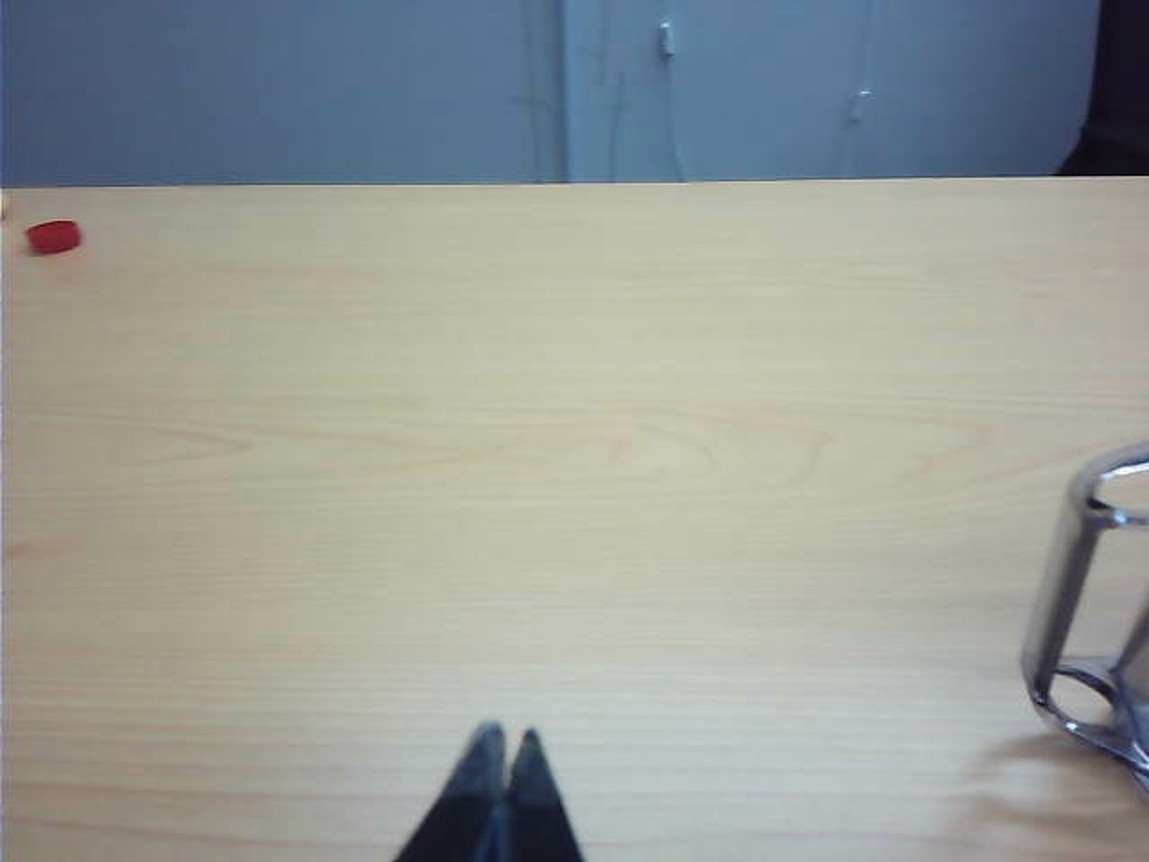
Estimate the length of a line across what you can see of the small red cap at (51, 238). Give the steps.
Actual size ≈ 3.7 cm
Endpoints: (27, 243), (81, 232)
Size in pixels = √((81 - 27)² + (243 - 232)²) = 55 px
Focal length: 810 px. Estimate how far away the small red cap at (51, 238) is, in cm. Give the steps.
Distance from the camera = focal length × actual size / size in pixels = 810 × 3.7 / 55 = 54.5 cm
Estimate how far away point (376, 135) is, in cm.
179.3
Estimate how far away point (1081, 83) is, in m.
1.740
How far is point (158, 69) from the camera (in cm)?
169.6
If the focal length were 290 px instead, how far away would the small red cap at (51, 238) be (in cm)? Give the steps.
Distance from the camera = focal length × actual size / size in pixels = 290 × 3.7 / 55 = 19.5 cm
